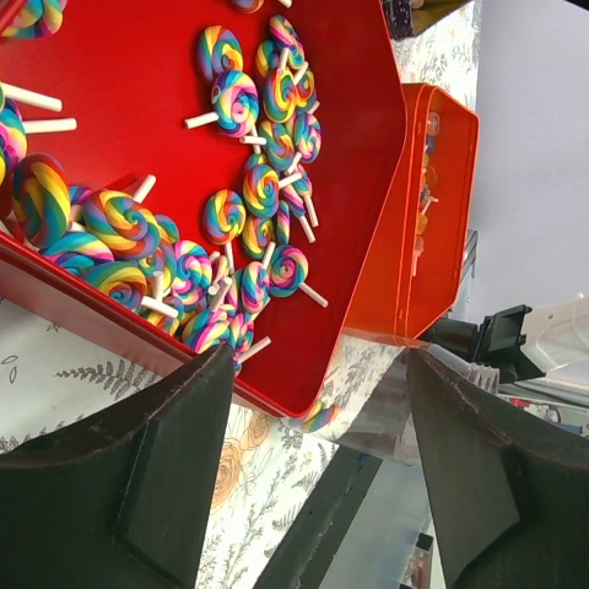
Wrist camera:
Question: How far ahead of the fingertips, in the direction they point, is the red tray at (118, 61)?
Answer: 8.8 cm ahead.

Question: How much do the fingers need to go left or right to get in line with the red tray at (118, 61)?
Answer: For the red tray at (118, 61): 7.1 cm to the left.

